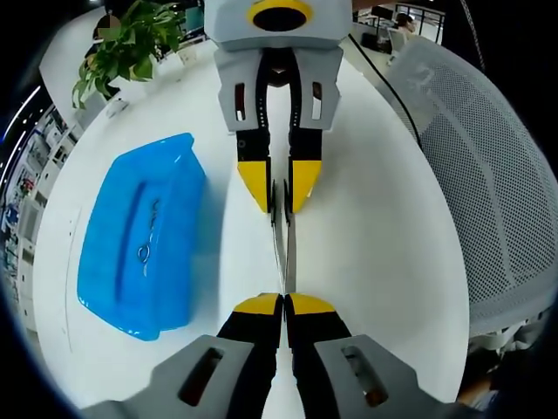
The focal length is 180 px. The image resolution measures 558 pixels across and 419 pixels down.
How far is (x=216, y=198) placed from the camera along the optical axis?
169 mm

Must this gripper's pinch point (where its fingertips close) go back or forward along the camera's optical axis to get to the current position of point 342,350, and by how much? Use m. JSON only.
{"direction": "back", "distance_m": 0.066}

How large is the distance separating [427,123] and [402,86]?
87mm

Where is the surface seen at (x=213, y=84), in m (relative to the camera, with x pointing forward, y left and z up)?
(0.312, 0.151, 0.273)

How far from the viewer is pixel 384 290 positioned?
0.120 metres

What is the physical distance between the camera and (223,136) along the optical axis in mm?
213

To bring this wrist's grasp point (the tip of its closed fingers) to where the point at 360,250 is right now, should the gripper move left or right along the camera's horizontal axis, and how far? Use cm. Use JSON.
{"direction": "right", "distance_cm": 5.9}

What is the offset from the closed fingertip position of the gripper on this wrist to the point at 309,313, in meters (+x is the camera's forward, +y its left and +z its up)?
(-0.037, -0.009, 0.008)

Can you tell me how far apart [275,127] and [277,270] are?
0.168 metres

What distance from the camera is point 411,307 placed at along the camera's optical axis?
0.109 metres

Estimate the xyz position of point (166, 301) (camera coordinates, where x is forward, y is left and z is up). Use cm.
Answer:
(9.5, 7.8, -6.2)

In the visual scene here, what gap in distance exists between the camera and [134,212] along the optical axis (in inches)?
6.50

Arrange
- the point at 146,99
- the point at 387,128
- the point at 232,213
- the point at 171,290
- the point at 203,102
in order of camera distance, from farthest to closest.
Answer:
1. the point at 146,99
2. the point at 203,102
3. the point at 387,128
4. the point at 232,213
5. the point at 171,290

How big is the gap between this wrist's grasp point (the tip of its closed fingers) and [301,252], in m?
0.037

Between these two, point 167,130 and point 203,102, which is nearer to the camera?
point 167,130

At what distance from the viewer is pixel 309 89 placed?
0.102 meters

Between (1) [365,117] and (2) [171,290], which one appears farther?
(1) [365,117]

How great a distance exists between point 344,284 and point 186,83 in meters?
0.539

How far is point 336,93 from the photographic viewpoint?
103 mm

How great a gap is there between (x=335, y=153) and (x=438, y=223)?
136 millimetres

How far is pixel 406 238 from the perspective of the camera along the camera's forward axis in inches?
5.40

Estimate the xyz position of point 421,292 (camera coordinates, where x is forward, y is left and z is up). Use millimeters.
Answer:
(113, -119, -71)

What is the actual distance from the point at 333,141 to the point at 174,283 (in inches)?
8.18

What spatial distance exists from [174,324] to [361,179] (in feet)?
0.673

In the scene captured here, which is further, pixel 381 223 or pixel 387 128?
pixel 387 128

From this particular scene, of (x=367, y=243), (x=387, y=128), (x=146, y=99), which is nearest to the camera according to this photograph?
(x=367, y=243)

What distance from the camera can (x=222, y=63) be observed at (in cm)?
8.9
